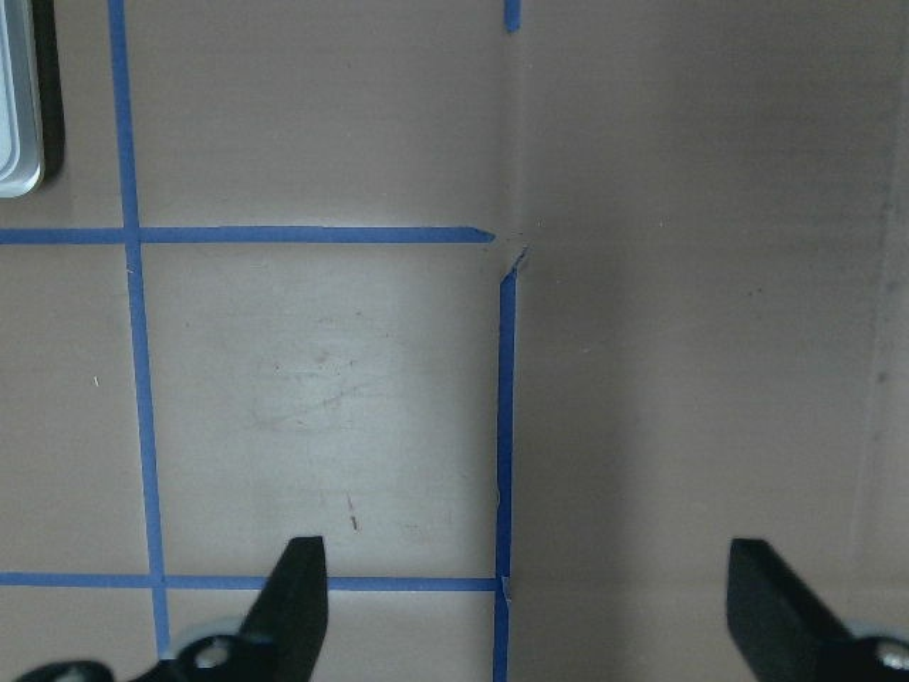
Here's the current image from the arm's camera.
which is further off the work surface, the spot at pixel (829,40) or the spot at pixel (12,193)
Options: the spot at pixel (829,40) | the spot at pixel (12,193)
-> the spot at pixel (12,193)
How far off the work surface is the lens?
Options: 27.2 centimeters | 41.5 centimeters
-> 41.5 centimeters
